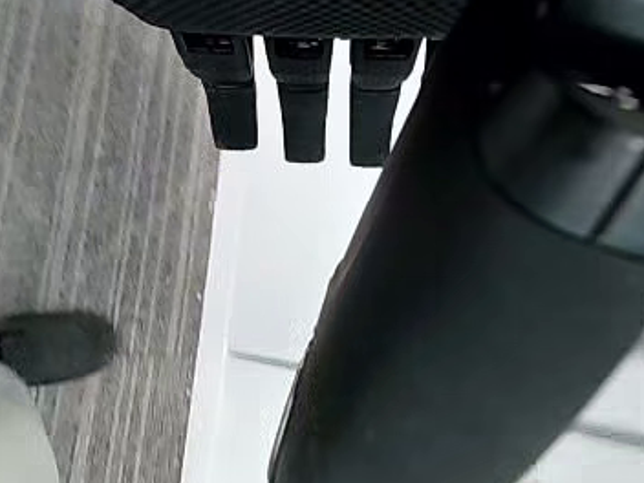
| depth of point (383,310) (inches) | 2.6 |
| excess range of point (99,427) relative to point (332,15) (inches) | 21.6 |
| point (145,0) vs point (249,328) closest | point (145,0) |
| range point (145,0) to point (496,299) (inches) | 2.3 |
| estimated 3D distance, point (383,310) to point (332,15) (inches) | 1.7 |
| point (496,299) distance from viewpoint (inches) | 2.3 |
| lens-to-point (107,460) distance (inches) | 24.7 |
